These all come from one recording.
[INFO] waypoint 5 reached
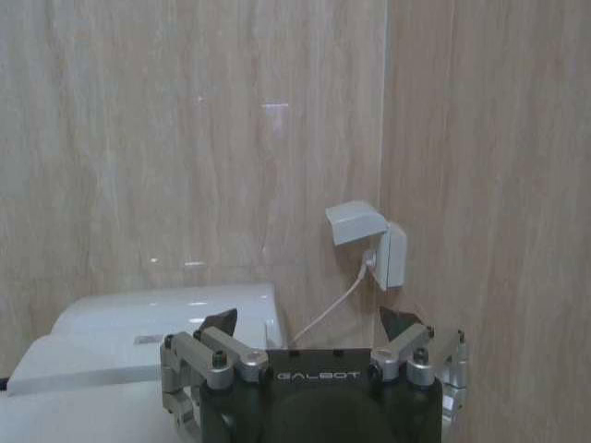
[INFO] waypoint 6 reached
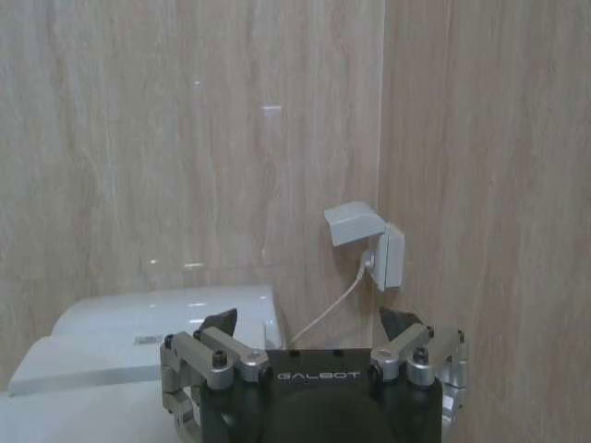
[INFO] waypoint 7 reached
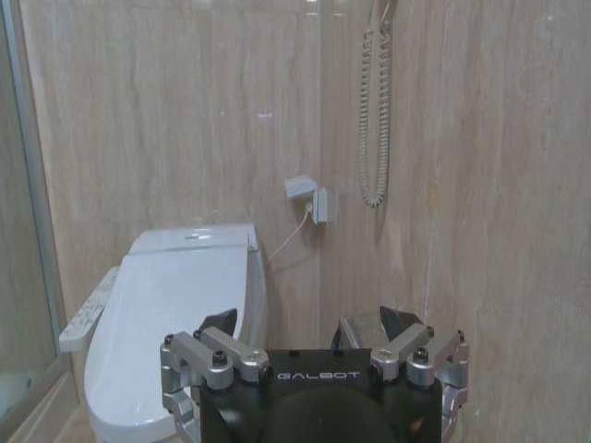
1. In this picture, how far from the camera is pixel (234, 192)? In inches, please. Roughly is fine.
48
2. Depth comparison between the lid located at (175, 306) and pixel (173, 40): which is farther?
pixel (173, 40)
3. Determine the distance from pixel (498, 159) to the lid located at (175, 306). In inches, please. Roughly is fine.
29
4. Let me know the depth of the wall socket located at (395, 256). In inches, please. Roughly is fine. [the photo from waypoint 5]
24
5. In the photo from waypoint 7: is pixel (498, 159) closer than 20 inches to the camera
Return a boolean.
true
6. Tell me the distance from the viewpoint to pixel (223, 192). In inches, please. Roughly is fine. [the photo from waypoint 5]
28
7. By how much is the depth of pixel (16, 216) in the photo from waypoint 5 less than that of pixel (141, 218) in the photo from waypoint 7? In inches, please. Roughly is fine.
21
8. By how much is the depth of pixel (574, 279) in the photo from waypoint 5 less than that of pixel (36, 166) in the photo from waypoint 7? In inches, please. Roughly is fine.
32
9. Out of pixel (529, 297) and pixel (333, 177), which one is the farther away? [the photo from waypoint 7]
pixel (333, 177)
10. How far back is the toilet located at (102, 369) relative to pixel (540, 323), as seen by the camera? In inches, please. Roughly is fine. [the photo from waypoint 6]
5
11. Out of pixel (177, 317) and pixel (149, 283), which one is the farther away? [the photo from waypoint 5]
pixel (149, 283)
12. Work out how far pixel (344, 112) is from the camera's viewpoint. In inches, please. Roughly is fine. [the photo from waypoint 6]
28
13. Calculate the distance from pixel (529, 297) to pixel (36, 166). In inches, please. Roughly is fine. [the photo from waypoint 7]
58
